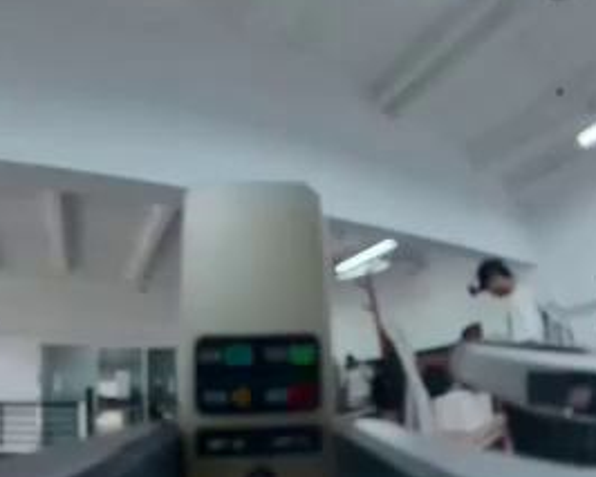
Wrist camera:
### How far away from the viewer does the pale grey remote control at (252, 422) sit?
about 8.9 centimetres

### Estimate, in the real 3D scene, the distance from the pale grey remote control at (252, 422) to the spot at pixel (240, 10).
about 285.5 centimetres

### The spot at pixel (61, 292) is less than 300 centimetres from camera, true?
no

